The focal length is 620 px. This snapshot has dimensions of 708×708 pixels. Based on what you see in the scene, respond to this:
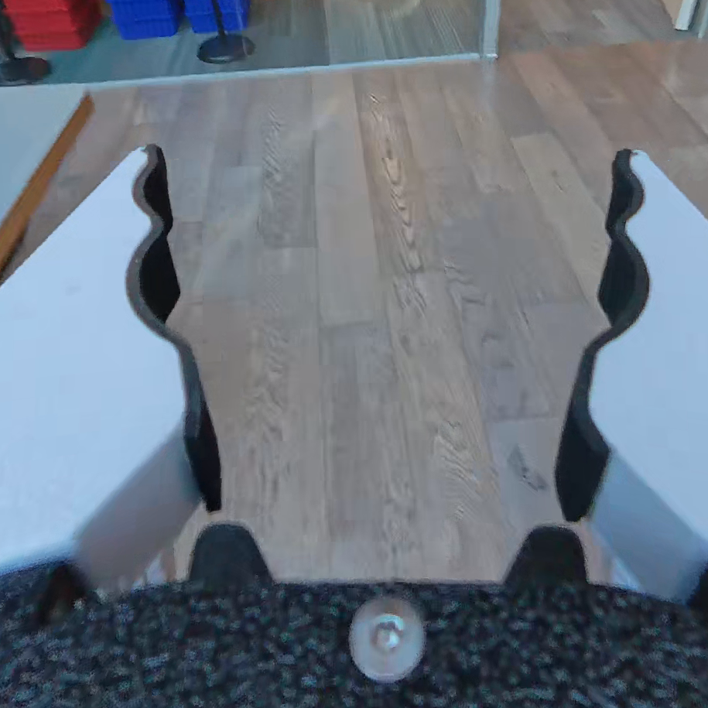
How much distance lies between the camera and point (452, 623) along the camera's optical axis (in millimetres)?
57

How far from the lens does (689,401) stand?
7.5 centimetres

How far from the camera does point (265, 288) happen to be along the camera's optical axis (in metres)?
1.64

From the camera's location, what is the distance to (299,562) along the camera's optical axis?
48.29 inches

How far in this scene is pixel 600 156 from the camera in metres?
1.88

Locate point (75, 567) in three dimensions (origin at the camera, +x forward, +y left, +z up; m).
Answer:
(0.068, 0.026, -0.019)

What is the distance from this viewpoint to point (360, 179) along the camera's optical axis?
1.90 m

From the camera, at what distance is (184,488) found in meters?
0.08

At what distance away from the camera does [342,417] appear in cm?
139.1

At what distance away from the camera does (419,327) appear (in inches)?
59.86
